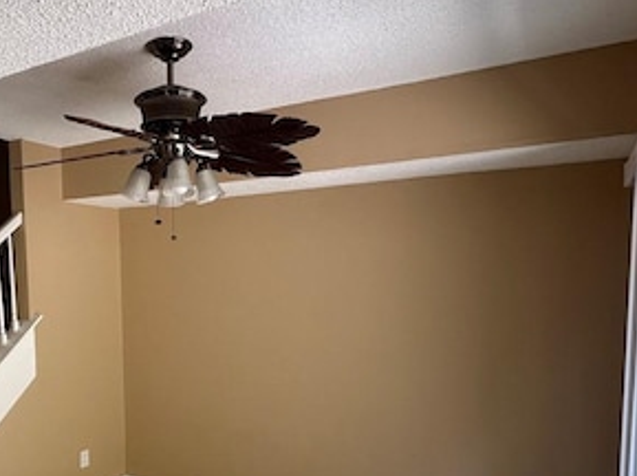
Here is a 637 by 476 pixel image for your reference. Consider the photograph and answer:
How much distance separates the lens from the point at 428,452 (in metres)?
3.36

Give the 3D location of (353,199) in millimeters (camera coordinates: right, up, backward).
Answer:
(167, 199, -3626)

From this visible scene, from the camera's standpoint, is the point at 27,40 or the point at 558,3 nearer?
the point at 27,40

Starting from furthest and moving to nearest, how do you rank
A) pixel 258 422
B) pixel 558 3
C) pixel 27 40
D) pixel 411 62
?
1. pixel 258 422
2. pixel 411 62
3. pixel 558 3
4. pixel 27 40

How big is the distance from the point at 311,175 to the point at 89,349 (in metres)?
2.04

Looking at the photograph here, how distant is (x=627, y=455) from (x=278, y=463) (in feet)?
6.90

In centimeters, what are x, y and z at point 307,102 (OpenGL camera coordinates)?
(-10, 66, -311)

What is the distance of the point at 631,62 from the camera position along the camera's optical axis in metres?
2.66

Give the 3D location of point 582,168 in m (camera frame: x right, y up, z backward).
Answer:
(1.23, 0.29, -3.22)

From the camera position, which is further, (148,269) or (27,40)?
(148,269)

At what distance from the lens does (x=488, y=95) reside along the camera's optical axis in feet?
9.24

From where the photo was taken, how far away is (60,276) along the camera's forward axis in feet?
11.9

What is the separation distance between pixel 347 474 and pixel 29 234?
8.27 feet

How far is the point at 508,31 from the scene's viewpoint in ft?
8.02

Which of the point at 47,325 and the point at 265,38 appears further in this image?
the point at 47,325

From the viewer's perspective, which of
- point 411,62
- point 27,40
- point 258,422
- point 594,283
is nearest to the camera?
point 27,40

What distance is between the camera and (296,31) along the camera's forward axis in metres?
2.26

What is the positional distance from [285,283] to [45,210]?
164cm

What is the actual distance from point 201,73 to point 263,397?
2.12 m

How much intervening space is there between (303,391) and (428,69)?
1978 mm

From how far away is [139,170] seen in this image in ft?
7.18

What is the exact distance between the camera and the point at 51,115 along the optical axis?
9.71 feet

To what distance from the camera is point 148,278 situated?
409cm
